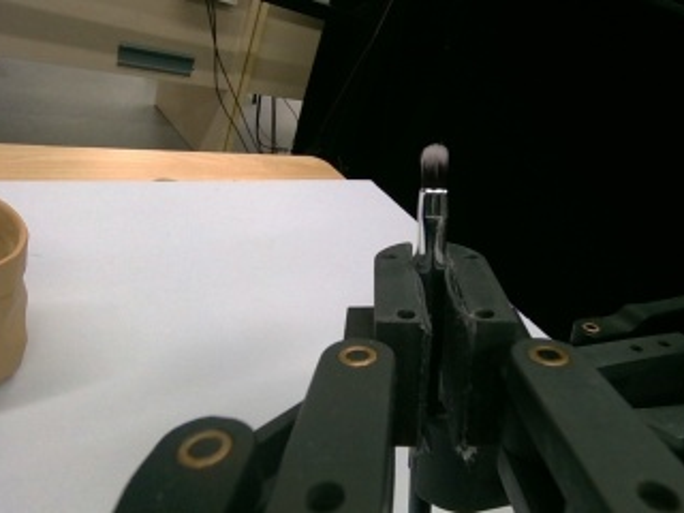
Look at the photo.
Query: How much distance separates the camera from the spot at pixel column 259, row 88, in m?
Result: 1.645 m
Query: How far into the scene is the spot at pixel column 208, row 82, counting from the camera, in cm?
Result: 153.5 cm
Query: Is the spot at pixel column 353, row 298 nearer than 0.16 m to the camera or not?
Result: no
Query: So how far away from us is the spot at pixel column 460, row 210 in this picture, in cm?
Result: 136.2 cm
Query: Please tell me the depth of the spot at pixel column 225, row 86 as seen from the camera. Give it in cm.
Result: 156.7 cm
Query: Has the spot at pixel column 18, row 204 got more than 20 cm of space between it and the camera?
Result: yes
